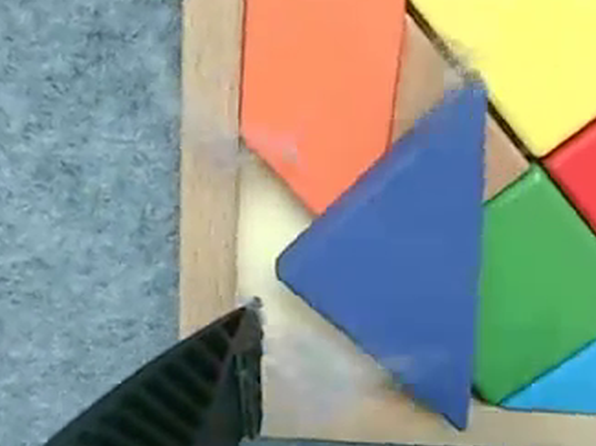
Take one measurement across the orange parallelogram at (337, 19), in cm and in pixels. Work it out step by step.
Physical span: about 2.6 cm
Opposite edges: (246, 15), (410, 23)
Span in the image = sqrt((410 - 246)^2 + (23 - 15)^2) = 164 px
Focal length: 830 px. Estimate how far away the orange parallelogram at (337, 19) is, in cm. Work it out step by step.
Depth = focal length * physical span / span in the image = 830 * 2.6 / 164 = 13.2 cm
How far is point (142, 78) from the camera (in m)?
0.14
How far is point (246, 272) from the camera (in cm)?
15.4
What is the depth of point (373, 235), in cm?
14.0
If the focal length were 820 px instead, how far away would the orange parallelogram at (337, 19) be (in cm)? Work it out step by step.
Depth = focal length * physical span / span in the image = 820 * 2.6 / 164 = 13.0 cm
